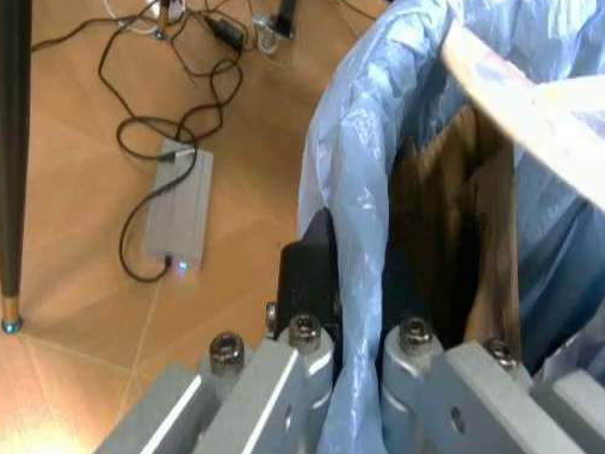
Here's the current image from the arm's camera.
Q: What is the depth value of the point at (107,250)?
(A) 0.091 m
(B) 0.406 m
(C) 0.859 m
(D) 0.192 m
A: (C)
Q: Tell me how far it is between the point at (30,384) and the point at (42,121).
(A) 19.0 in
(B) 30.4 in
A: (A)
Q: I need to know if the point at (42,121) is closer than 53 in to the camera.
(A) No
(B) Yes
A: (B)
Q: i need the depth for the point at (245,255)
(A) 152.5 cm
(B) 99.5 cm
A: (B)
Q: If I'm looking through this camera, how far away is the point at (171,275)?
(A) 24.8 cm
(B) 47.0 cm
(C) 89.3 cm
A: (C)
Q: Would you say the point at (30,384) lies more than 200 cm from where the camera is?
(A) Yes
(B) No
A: (B)
